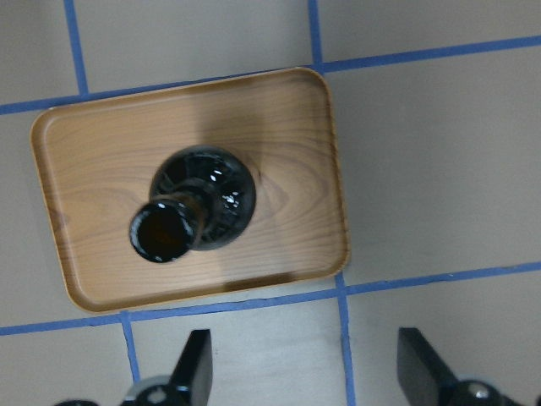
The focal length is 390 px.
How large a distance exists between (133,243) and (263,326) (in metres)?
0.27

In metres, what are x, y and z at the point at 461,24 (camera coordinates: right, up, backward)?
(0.189, 0.180, -0.395)

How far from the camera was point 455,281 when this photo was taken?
435mm

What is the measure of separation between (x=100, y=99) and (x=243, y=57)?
0.15 m

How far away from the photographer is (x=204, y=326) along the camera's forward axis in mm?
440

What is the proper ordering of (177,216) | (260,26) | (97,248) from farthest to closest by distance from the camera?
(97,248) → (260,26) → (177,216)

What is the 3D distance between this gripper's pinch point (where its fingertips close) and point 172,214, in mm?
96

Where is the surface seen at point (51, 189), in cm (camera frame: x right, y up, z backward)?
(-23.6, 1.4, -41.2)

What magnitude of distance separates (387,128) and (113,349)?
0.39 m

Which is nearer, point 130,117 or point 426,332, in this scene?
point 130,117

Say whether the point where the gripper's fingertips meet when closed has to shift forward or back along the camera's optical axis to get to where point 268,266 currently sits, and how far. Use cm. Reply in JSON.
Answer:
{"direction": "forward", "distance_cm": 26.6}

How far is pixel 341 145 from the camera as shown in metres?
0.41

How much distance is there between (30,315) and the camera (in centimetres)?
43.7

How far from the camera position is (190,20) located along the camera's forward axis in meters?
0.39

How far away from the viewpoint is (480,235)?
1.403ft

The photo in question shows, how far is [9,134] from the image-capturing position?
40.7cm

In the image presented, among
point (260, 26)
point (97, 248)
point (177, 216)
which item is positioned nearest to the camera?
point (177, 216)

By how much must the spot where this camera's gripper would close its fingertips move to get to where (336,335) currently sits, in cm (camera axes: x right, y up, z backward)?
(5.8, -9.2, -28.2)

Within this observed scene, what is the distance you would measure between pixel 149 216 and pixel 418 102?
314mm

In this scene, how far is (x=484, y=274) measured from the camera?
1.425ft

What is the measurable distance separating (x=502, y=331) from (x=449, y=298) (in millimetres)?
76

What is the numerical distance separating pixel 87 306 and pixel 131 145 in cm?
18.4

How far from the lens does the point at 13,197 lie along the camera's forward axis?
417 mm

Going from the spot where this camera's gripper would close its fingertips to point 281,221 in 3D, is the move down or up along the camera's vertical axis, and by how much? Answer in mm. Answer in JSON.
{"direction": "up", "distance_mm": 38}

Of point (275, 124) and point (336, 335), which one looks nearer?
point (275, 124)

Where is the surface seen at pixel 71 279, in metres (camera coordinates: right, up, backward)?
(-0.222, -0.085, -0.427)

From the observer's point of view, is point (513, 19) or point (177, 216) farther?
point (513, 19)
